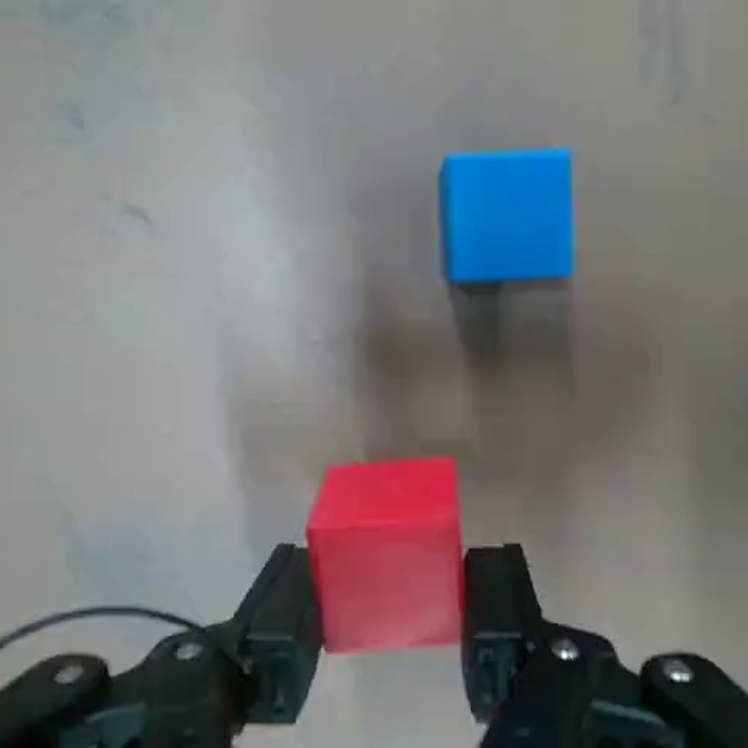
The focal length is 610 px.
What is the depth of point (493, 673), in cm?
11.0
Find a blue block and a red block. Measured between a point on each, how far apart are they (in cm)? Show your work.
Blue block: pixel (507, 229), depth ≈ 16.6 cm
Red block: pixel (382, 533), depth ≈ 12.9 cm
Difference across the image ≈ 8.1 cm
Depth difference = 16.6 - 12.9 = 3.7 cm
Total distance = sqrt(difference across the image^2 + depth difference^2) = sqrt(8.1^2 + 3.7^2) = 8.9 cm
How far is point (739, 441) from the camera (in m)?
0.218
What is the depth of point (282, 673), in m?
0.108
